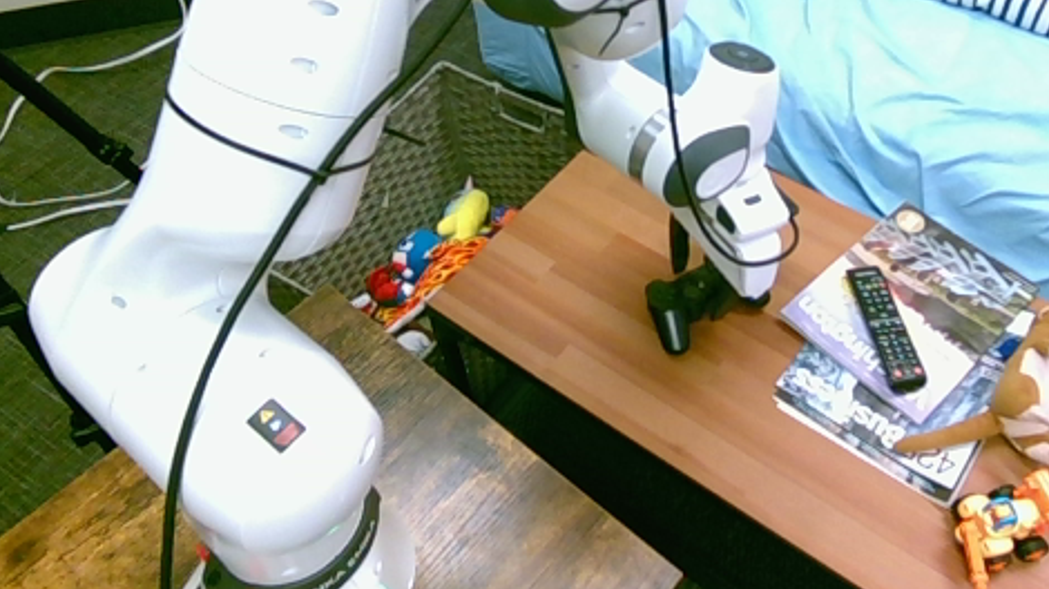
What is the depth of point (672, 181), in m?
0.802
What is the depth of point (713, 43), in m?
0.856
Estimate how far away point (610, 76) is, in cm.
84.2
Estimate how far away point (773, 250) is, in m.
0.912
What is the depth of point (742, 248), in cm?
90.1
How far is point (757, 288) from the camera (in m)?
0.930
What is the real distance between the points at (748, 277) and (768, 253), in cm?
3.3
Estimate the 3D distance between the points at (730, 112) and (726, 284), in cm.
24.3
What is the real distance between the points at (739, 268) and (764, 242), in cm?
4.4
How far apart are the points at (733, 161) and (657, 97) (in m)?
0.095
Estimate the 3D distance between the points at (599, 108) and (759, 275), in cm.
25.1
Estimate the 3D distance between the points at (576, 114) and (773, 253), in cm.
25.3
